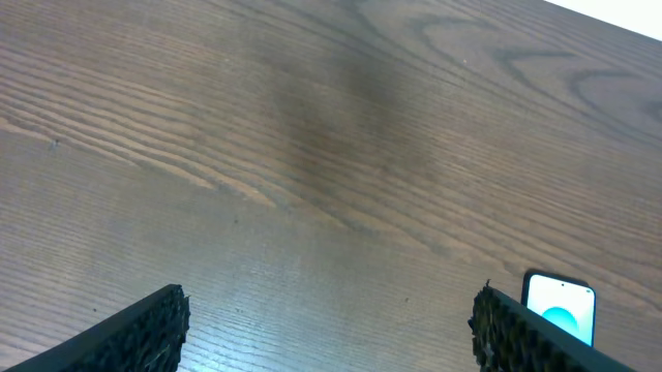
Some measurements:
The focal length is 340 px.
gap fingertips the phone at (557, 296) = 34 centimetres.
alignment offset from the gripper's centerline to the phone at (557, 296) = 23 centimetres right and 18 centimetres down.
